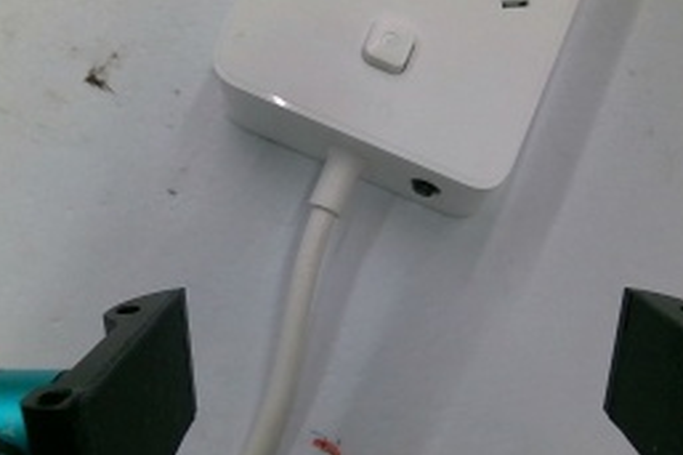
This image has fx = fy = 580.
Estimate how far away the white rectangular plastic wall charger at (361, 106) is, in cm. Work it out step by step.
Real span ~ 8.6 cm
Endpoints: (229, 106), (538, 106)
Span in pixels = 538 - 229 = 309 px
Depth = focal length * real span / span in pixels = 580 * 8.6 / 309 = 16.1 cm
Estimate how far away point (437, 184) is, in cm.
16.1
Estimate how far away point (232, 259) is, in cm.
17.8
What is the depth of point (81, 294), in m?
0.175
